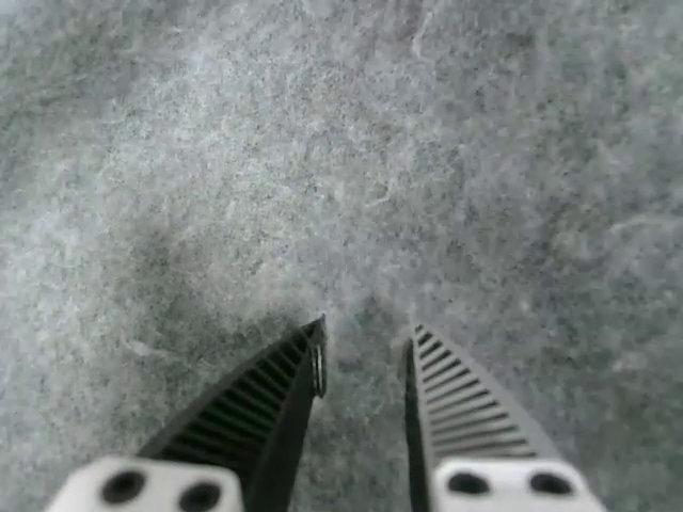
What's the depth of pixel (498, 323) in this frame? Use a full sentence.
Pixel (498, 323) lies at roughly 130 millimetres from the camera.
Report the depth value at pixel (50, 53). Use a full sentence.
The camera is separated from pixel (50, 53) by 201 millimetres.
Give me the range from the camera to pixel (340, 357). Use a full sentence.
By my estimate, pixel (340, 357) is 144 millimetres from the camera.
Could you figure out which of pixel (475, 325) and pixel (161, 139) is farther away? Use a full sentence.
Of pixel (475, 325) and pixel (161, 139), the more remote from the camera is pixel (161, 139).
Could you work out the distance between pixel (340, 357) and pixel (498, 323)? Use a full sentence.
The real-world distance between pixel (340, 357) and pixel (498, 323) is approximately 46 millimetres.
Estimate the camera's range to pixel (435, 304). Use a full sentence.
The camera sees pixel (435, 304) at a depth of 136 millimetres.
If you measured straight from pixel (435, 304) to pixel (161, 139) with a ruler, what would you get? Use a full sentence.
The distance from pixel (435, 304) to pixel (161, 139) is 115 millimetres.
